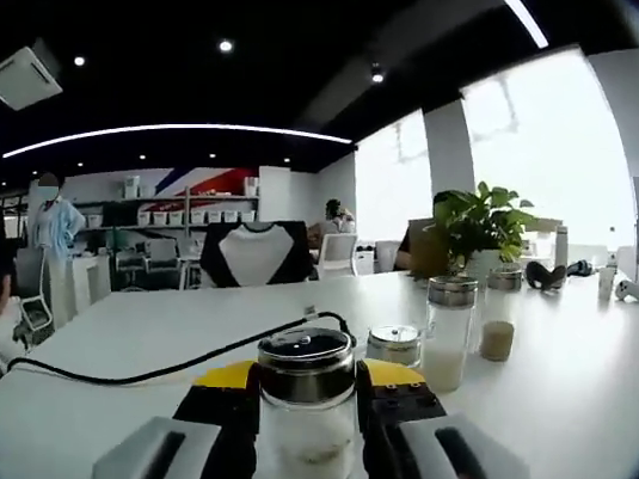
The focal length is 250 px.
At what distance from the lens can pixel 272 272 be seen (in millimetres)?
975

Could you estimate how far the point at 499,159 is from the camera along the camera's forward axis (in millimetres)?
1945

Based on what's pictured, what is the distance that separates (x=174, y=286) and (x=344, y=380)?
408.6 centimetres

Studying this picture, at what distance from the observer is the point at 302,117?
3615 mm

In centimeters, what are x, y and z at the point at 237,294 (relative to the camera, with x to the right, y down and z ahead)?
(-25.4, 16.8, 73.3)

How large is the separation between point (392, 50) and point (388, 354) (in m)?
2.908

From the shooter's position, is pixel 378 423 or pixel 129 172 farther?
pixel 129 172

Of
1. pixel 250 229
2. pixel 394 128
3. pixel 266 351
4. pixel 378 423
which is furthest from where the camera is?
pixel 394 128

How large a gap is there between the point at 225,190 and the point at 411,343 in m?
5.058

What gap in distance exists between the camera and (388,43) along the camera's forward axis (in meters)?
1.939

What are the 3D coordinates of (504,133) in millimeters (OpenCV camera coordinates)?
(1850, -1086, 1841)

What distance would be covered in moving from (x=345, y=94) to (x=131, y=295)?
3322 millimetres

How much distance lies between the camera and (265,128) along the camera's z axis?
3.403 metres

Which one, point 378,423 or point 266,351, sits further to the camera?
point 266,351

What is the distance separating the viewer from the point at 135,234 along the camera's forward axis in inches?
150.69

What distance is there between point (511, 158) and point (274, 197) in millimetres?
4246

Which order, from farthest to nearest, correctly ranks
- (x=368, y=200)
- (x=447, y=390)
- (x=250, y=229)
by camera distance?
(x=368, y=200) → (x=250, y=229) → (x=447, y=390)

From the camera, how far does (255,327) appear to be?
44.1 cm

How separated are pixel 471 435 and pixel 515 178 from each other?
8.589 ft

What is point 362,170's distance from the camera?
13.531ft

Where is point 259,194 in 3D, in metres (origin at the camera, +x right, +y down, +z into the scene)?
(-1.189, -0.917, 4.892)

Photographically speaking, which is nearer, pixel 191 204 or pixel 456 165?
pixel 456 165

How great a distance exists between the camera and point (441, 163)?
101.46 inches
